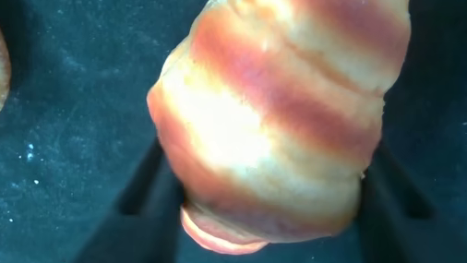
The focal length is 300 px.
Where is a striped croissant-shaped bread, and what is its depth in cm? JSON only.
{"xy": [282, 67], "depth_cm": 7.6}
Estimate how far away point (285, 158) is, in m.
0.082
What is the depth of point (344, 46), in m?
0.076
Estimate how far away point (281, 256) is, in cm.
17.7
